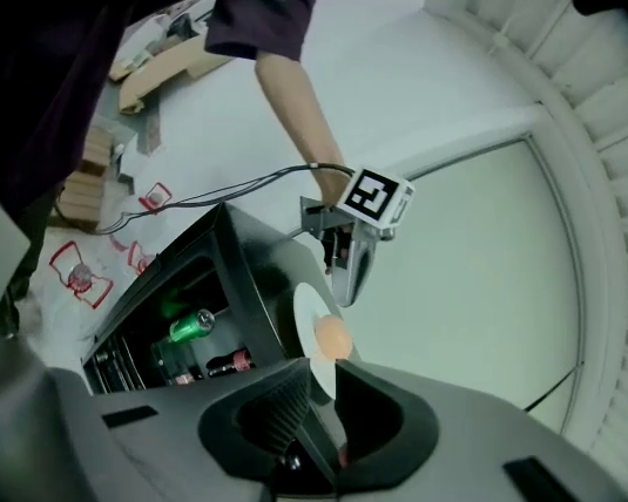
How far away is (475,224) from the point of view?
0.675 metres

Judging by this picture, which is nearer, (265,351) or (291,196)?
(265,351)

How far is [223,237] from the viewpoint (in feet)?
0.503

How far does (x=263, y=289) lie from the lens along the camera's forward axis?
152mm

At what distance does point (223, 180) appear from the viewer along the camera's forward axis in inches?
28.64

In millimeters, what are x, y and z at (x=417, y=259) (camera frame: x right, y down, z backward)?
(465, 32, -730)

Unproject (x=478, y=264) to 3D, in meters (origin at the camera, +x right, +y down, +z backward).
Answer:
(0.792, 0.045, -0.666)

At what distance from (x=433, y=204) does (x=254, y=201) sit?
0.790 meters

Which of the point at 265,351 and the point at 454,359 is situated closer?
the point at 265,351

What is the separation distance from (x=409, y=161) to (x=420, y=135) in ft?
0.388

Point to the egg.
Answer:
(331, 340)

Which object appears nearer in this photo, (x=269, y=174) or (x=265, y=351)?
(x=265, y=351)

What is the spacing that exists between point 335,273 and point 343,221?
74 millimetres

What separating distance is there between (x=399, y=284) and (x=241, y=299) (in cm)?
75.8

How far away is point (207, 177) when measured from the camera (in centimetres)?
73.9

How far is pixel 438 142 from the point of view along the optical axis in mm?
551

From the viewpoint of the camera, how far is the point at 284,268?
22.5cm

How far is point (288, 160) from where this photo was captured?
67.8 cm
